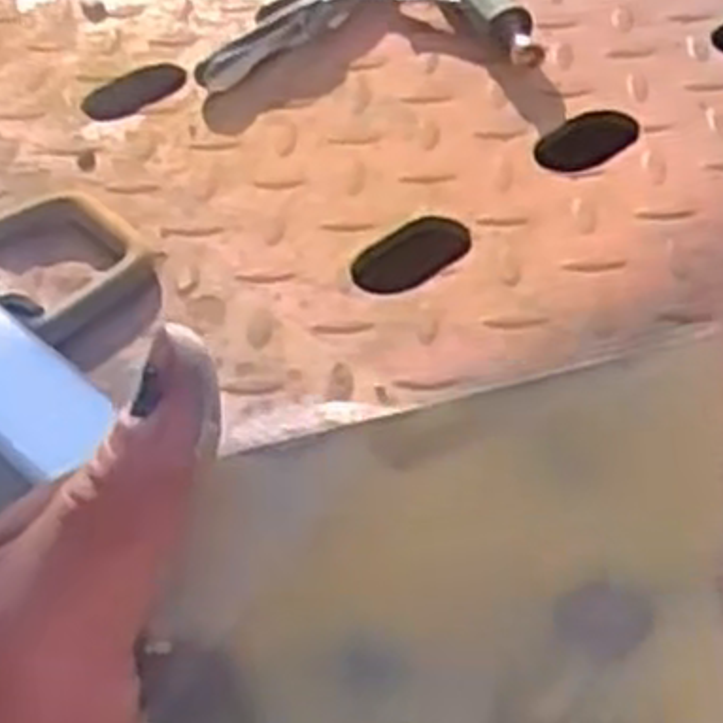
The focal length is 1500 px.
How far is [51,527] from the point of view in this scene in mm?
291

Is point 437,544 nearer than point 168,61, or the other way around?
point 437,544

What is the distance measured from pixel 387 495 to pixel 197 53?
1.651 feet

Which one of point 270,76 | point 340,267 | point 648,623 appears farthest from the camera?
point 270,76

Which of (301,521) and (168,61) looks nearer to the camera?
(301,521)

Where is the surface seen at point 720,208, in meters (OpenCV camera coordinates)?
(0.150, -0.064, 0.623)

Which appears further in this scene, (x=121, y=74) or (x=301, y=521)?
(x=121, y=74)

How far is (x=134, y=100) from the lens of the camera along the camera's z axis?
740mm

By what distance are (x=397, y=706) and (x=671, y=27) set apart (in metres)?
0.524

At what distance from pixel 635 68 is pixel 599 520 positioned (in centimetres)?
46.7

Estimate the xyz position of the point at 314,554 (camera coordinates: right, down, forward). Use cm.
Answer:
(-0.9, 3.8, 30.5)

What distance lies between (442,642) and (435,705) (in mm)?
12

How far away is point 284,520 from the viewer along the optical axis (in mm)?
306

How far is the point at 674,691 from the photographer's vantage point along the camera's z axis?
28.7 centimetres

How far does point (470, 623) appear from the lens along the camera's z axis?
29.7 centimetres

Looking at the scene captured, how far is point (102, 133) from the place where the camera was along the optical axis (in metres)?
0.715

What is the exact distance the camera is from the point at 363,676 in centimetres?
30.1

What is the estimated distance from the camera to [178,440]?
29.0 centimetres

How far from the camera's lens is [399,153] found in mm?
677

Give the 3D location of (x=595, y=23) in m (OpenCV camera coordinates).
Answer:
(0.121, -0.174, 0.760)

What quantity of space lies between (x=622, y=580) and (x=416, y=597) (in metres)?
0.040

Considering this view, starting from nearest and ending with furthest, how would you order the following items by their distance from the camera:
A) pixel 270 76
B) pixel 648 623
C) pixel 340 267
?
1. pixel 648 623
2. pixel 340 267
3. pixel 270 76

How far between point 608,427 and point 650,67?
463 millimetres
